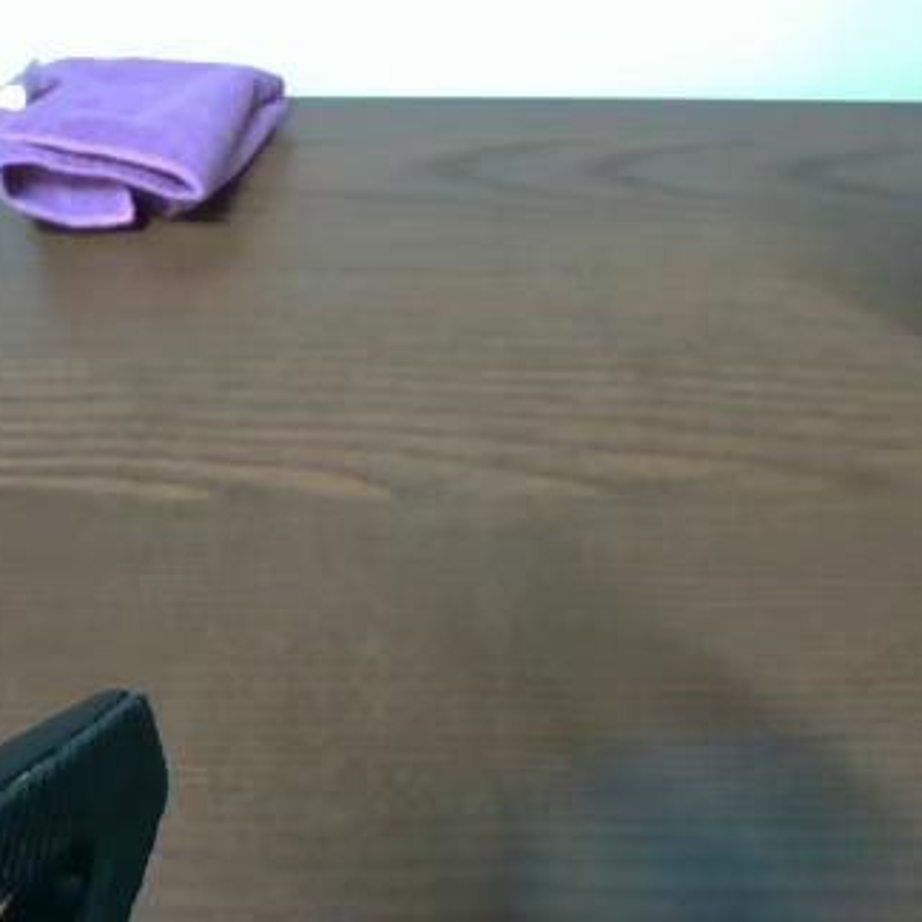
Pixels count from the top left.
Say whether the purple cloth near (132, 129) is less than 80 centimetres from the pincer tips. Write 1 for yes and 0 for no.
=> 1
